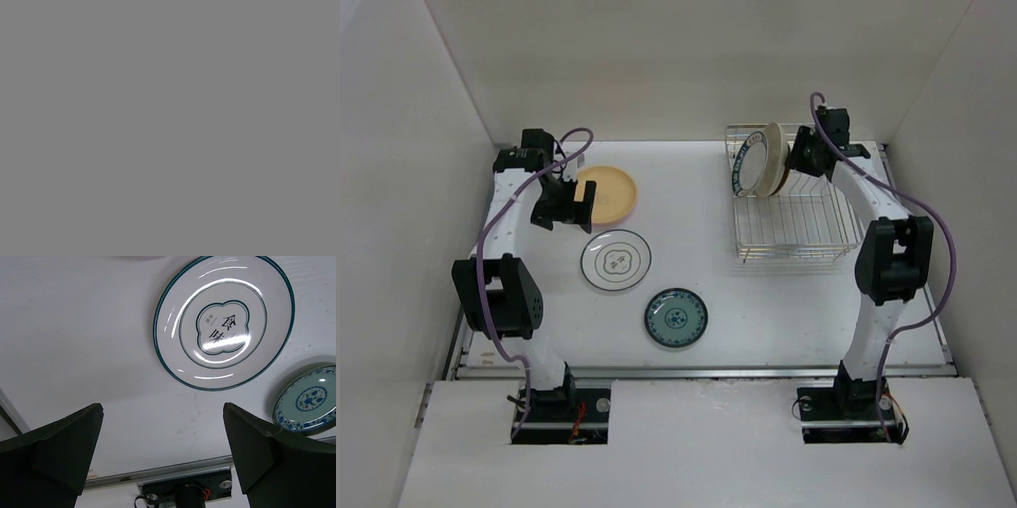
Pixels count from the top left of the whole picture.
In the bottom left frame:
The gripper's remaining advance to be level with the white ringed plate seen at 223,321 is 15cm.
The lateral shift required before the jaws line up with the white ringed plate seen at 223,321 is 8cm to the right.
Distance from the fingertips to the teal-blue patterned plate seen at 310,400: 32cm.
